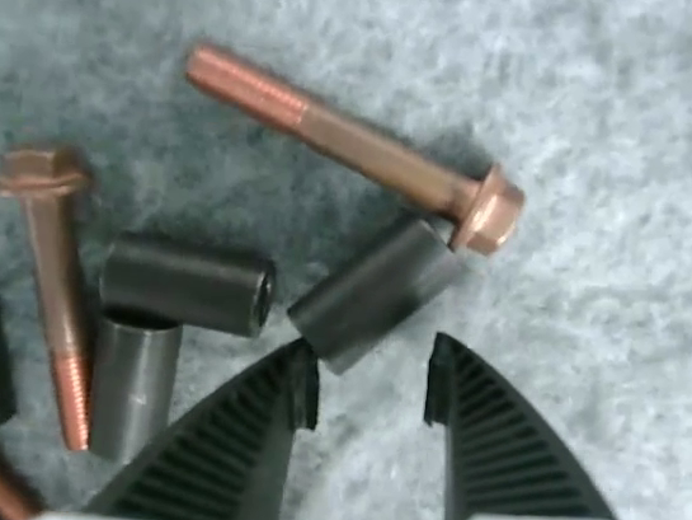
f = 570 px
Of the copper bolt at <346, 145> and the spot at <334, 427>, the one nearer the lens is the copper bolt at <346, 145>.
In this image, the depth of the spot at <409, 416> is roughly 137 mm.
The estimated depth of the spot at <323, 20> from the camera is 120 mm.
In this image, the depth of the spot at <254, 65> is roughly 123 mm.
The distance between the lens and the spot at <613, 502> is 136 mm.
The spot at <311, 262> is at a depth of 131 mm.
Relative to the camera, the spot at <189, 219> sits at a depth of 132 mm.
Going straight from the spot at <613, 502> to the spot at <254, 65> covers 130 mm.
